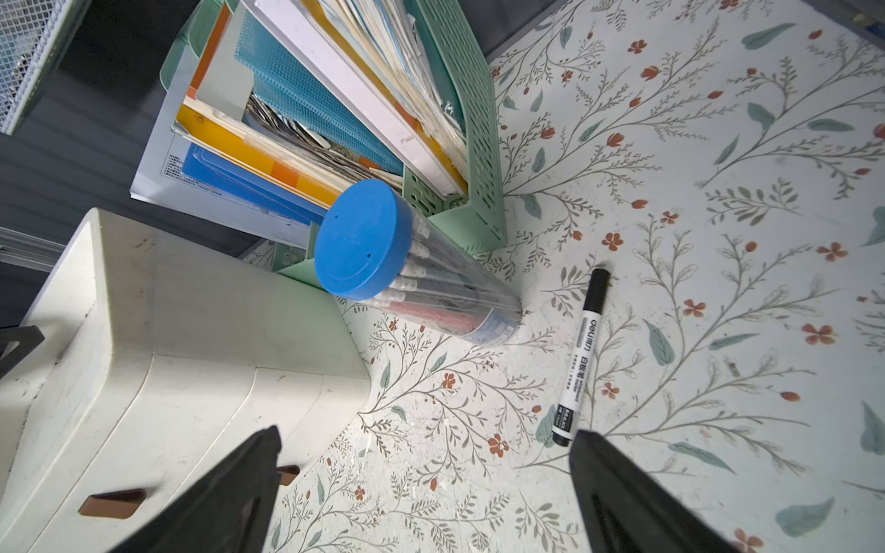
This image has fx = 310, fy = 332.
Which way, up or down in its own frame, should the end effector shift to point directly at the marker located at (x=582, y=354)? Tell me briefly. Move the gripper down.
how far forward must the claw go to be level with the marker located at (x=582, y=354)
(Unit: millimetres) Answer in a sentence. The marker located at (x=582, y=354) lies ahead of the gripper tips, along the gripper axis, by 144 mm.
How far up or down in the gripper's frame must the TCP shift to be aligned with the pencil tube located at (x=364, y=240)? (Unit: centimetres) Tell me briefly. Move 2.6 cm up.
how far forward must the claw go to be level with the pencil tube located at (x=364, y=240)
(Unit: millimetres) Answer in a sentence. The pencil tube located at (x=364, y=240) lies ahead of the gripper tips, along the gripper axis, by 97 mm.
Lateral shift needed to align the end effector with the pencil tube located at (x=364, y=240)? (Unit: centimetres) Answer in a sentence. The horizontal offset in the image from the tool tip to the pencil tube located at (x=364, y=240) is 3.7 cm left.
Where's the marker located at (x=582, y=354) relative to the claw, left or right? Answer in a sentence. The side of the gripper that the marker located at (x=582, y=354) is on is the right.
